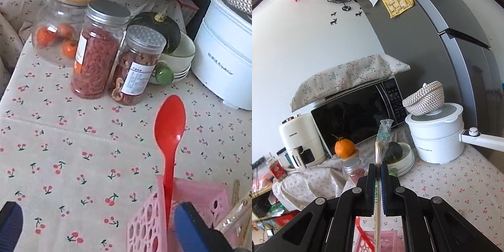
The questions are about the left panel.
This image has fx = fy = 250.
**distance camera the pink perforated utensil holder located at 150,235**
approx. 7.5 inches

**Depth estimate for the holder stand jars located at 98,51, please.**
approx. 12.3 inches

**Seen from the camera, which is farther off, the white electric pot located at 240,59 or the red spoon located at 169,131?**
the white electric pot

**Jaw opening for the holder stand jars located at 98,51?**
approx. 2.1 inches

